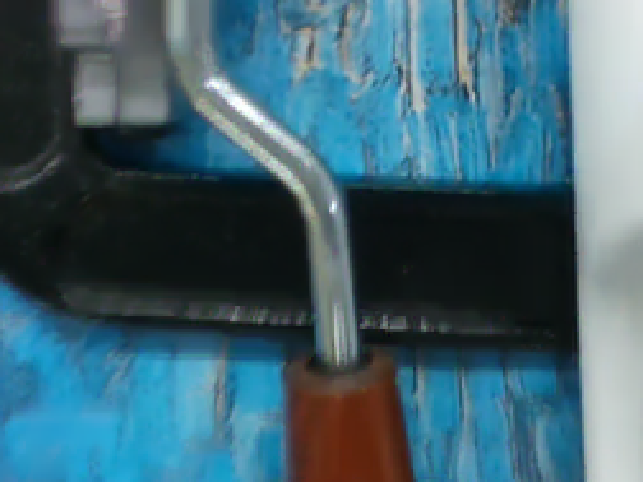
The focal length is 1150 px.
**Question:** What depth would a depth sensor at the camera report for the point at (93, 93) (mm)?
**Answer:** Roughly 284 millimeters from the viewpoint.

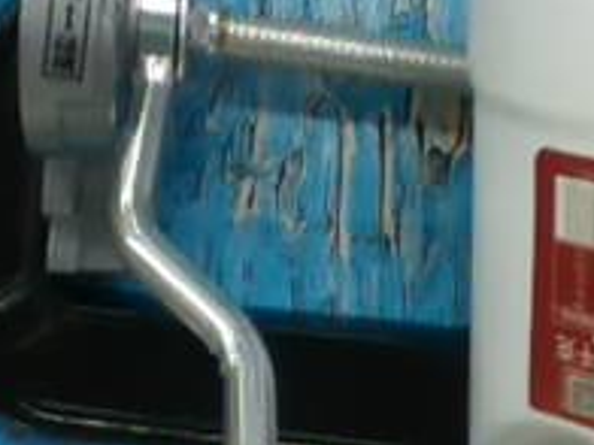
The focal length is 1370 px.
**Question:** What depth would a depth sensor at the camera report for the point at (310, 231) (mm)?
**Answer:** Roughly 414 millimeters from the viewpoint.

